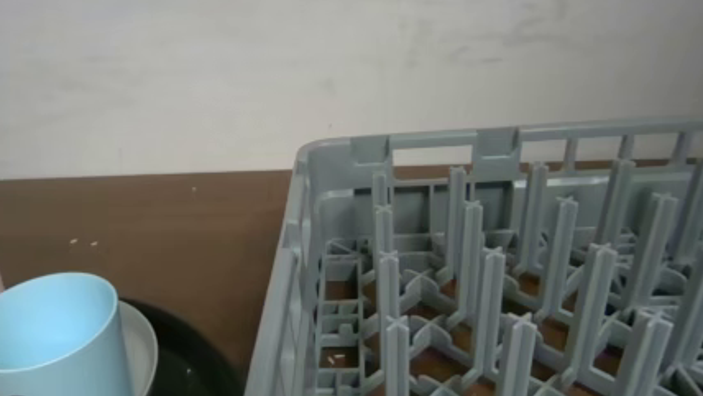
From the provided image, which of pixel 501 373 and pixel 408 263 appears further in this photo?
pixel 408 263

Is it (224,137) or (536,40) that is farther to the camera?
(224,137)

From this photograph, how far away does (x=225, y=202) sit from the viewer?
56.9cm

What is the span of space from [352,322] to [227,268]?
0.143 meters

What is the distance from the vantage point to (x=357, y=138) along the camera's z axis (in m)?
0.421

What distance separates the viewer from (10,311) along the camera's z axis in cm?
27.2

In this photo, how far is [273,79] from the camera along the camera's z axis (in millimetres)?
593

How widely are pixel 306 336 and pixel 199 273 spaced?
0.632ft

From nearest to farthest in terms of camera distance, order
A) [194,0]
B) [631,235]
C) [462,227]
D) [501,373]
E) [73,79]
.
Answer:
[501,373], [462,227], [631,235], [194,0], [73,79]

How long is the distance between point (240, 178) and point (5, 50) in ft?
1.028

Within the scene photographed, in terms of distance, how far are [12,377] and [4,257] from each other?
0.320 meters

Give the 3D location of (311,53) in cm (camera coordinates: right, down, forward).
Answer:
(-4.5, -15.4, 58.0)

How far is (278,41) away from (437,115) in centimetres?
19.0

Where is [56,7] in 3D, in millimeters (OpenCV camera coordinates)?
(-327, -212, 567)

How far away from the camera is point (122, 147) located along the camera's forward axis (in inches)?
25.03

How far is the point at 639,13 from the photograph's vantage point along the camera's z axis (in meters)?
0.553

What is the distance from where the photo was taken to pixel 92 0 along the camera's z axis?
0.563 meters

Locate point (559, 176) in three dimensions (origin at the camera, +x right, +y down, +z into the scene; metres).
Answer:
(0.157, -0.015, 0.432)

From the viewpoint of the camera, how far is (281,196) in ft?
1.883

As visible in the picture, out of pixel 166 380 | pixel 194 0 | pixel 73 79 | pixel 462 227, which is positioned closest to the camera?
pixel 166 380

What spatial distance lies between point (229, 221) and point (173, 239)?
59mm

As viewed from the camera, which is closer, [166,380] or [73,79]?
[166,380]

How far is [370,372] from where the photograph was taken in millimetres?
318
